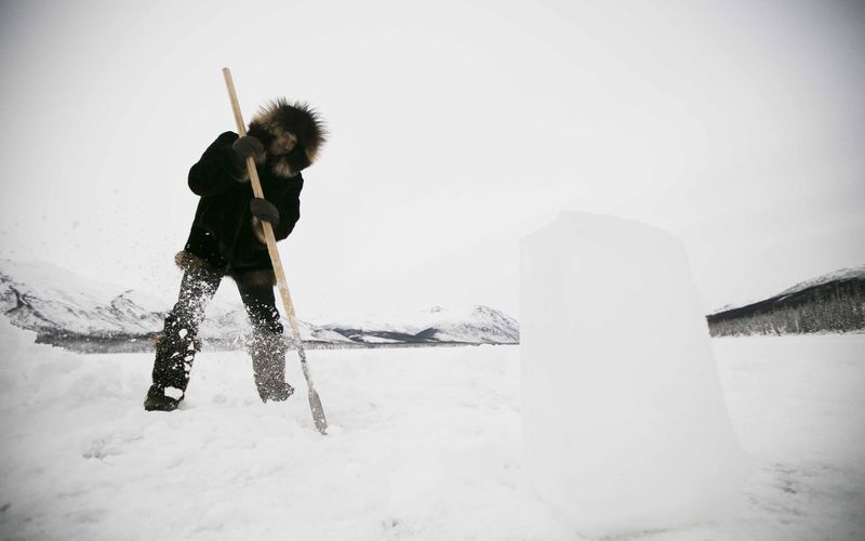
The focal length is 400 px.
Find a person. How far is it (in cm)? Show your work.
Pixel: (239, 246)
Opposite edges: (174, 408), (282, 99)
Span in pixels = √((282 - 174)² + (408 - 99)²) = 327 px
Actual span ≈ 174.2 cm
Distance from the camera = focal length × actual span / span in pixels = 400 × 174.2 / 327 = 213.1 cm
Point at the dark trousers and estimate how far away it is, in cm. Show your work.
Pixel: (188, 342)
Opposite edges: (161, 334), (281, 337)
Span in pixels = √((281 - 161)² + (337 - 334)²) = 120 px
Actual span ≈ 62.0 cm
Distance from the camera = focal length × actual span / span in pixels = 400 × 62.0 / 120 = 206.7 cm
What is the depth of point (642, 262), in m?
1.090
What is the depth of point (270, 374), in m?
2.083
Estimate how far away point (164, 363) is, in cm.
186.1
